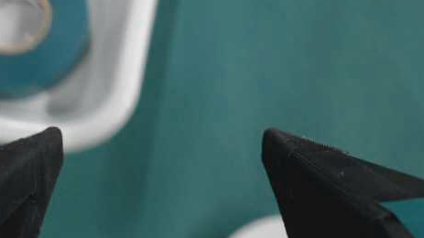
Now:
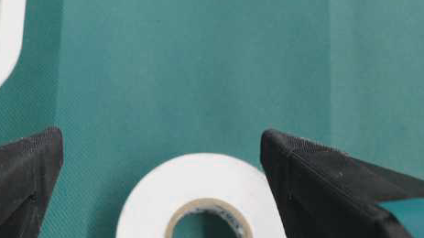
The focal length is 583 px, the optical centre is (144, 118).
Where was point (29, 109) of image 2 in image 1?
[127, 150]
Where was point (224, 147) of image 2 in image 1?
hidden
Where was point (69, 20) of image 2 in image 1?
[174, 64]
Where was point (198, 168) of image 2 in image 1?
hidden
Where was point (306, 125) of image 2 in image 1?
hidden
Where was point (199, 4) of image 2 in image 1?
[304, 62]
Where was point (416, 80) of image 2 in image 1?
out of view
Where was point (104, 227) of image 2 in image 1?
out of view
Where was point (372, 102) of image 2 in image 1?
out of view
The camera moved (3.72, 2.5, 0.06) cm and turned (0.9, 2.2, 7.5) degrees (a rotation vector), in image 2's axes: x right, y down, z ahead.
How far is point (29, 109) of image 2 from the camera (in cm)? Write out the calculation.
Same point in image 1: (127, 150)
Lens distortion: small
Without the rotation = (127, 150) rotated by (-0.9, -2.2, -7.5) degrees = (110, 163)
Parallax in x = 110 − 29 = 81 px
Pixels from centre = 110 − 144 = -34 px
Depth = (focal length × move right − pixels from centre × move ahead) / parallax = (583 × 3.72 − (-34) × 0.06) / 81 = (2168.76 − (-2.04)) / 81 = 2170.8 / 81 = 26.8 cm
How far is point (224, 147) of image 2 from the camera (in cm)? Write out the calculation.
Same point in image 1: hidden, so can't triangulate
Depth by eye ≈ 27.0 cm
